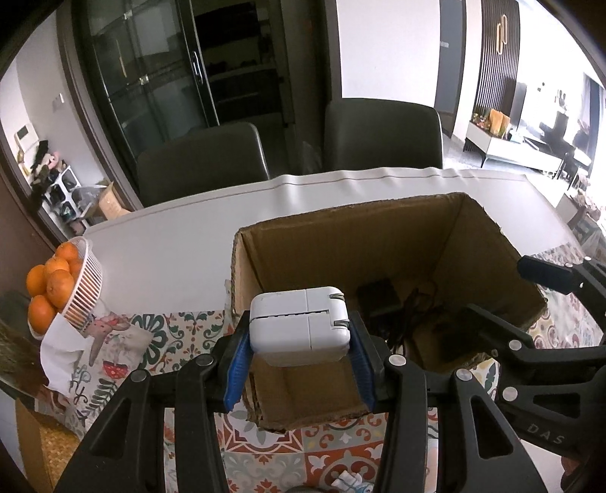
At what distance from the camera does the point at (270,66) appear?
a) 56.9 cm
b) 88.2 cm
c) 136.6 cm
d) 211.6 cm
d
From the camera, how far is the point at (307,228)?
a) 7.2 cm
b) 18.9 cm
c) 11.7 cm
b
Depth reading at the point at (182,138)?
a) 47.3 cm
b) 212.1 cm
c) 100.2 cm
a
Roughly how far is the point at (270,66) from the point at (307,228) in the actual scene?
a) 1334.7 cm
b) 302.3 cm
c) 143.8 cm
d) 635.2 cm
b
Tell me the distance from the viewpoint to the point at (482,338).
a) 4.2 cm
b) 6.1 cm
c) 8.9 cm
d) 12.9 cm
c
